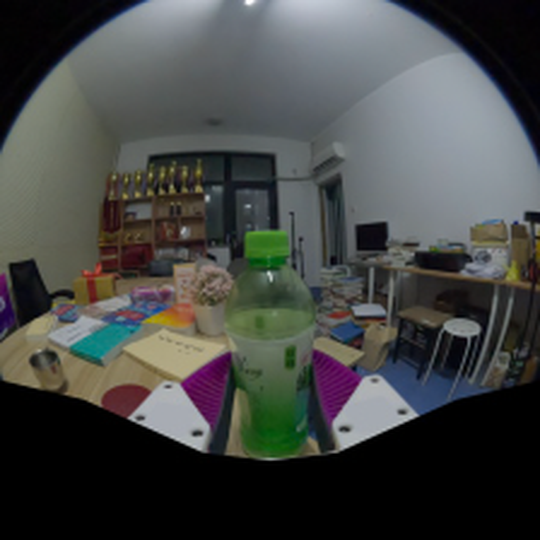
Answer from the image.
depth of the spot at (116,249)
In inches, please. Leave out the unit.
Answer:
102.2
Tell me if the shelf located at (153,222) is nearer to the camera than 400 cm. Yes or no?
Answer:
yes
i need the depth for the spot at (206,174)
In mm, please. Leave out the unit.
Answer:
3189
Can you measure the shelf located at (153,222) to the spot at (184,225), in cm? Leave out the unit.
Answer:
51.4
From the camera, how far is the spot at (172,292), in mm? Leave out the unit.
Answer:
796
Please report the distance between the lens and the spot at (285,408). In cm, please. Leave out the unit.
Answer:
10.7
